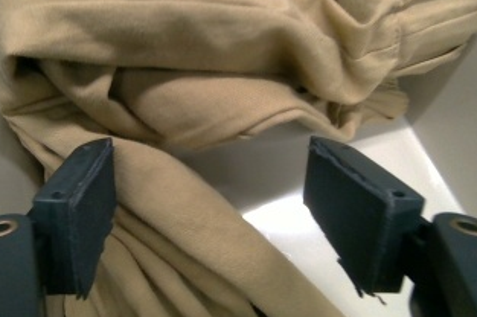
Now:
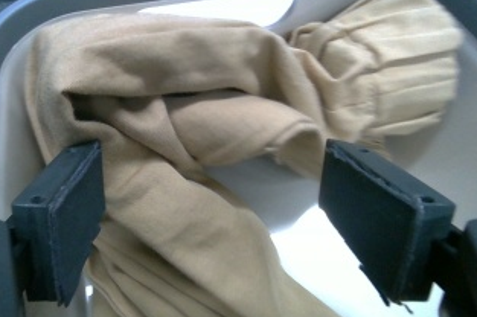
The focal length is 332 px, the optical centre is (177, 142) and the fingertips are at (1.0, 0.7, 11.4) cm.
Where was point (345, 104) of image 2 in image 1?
[370, 50]
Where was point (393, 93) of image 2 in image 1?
[420, 32]
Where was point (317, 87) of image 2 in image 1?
[339, 37]
